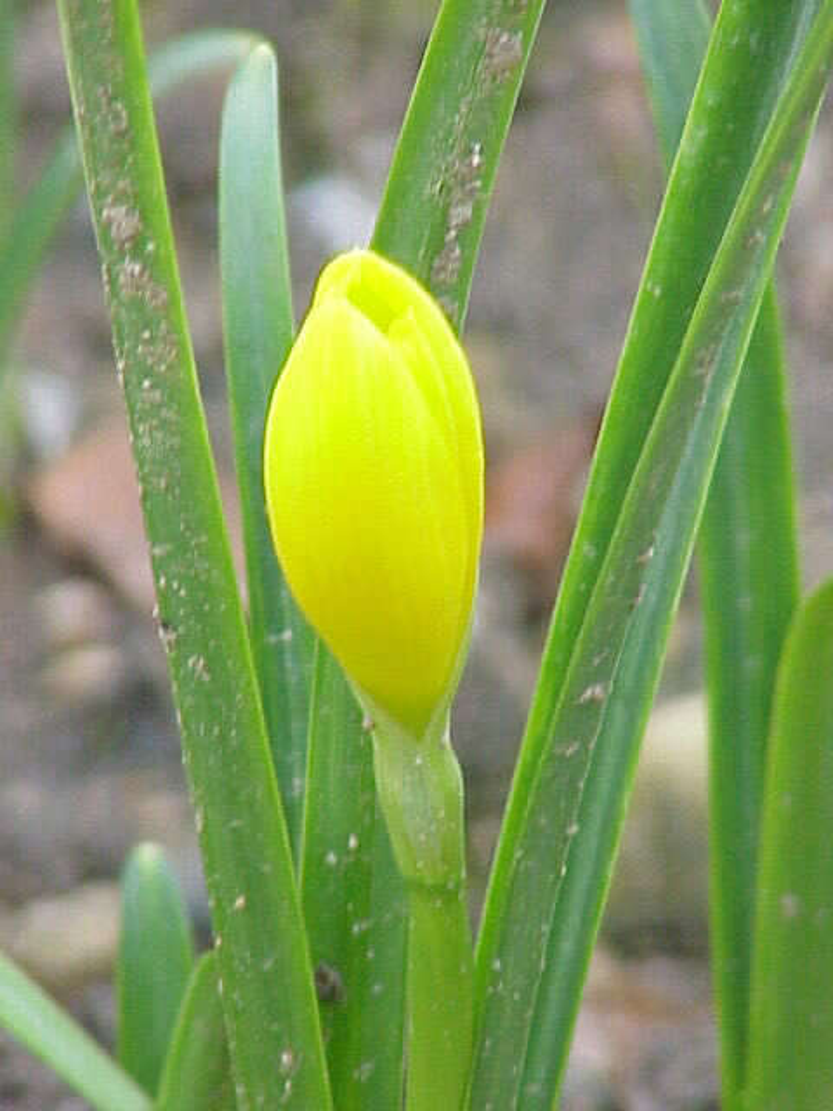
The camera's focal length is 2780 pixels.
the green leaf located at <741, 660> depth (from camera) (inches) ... 9.9
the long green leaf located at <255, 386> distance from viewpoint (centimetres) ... 23.6
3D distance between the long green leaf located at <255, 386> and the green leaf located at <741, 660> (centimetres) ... 5.2
